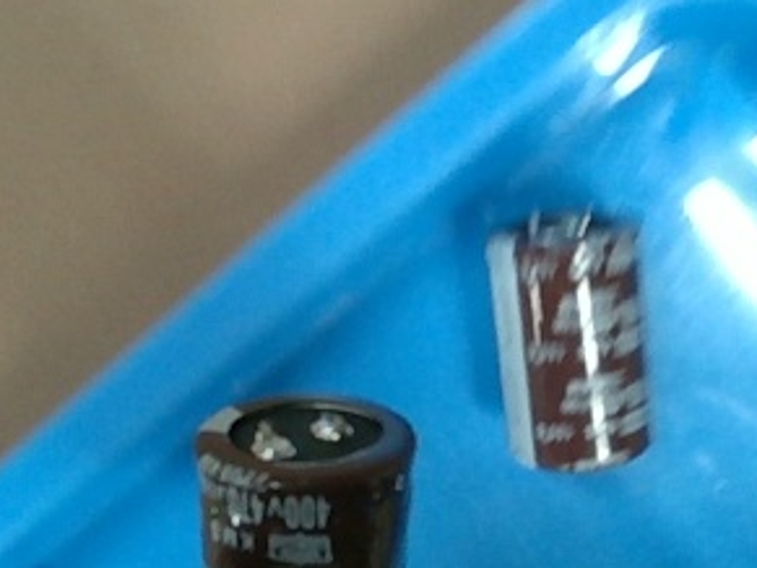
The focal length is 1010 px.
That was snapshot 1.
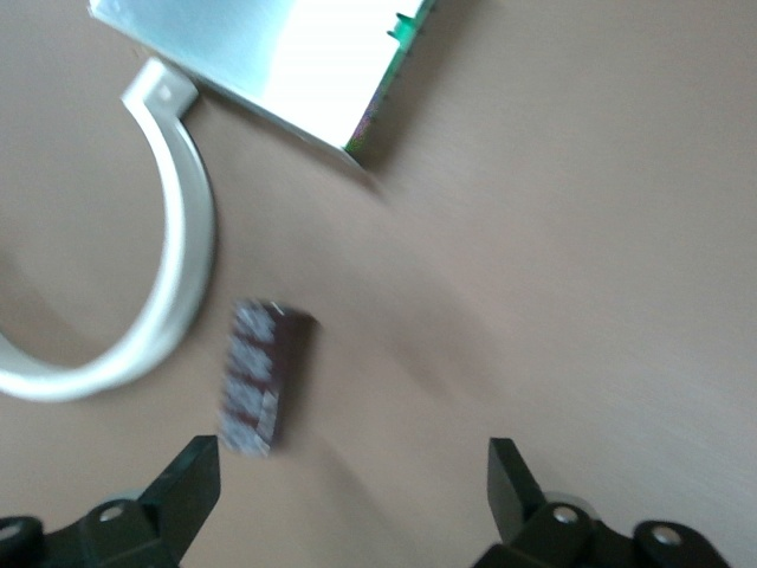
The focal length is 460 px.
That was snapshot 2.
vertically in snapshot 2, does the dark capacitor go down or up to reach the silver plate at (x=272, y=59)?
Up.
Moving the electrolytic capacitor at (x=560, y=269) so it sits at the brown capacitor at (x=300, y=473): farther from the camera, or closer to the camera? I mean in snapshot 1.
Closer.
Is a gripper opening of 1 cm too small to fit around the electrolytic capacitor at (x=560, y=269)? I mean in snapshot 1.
Yes.
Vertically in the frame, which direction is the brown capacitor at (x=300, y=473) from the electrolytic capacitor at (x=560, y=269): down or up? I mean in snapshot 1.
Down.
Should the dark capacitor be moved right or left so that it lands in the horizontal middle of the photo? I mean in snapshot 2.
Right.
